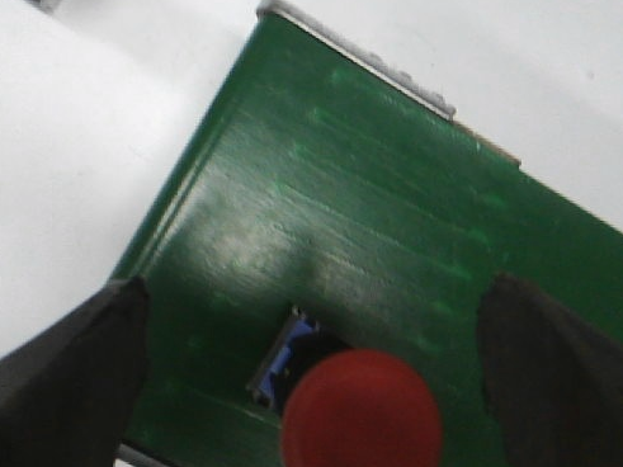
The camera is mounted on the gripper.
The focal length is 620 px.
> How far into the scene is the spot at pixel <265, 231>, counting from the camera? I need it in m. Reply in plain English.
Maybe 0.219 m.
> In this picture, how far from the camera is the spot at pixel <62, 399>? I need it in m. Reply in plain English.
0.088 m, roughly.
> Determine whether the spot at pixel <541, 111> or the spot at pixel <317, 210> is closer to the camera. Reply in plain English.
The spot at pixel <317, 210>, it seems.
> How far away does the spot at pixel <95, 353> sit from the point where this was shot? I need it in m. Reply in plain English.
About 0.100 m.
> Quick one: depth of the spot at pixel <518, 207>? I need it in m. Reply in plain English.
Roughly 0.237 m.
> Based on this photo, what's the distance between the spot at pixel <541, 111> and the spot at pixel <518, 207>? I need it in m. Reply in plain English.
Approximately 0.102 m.
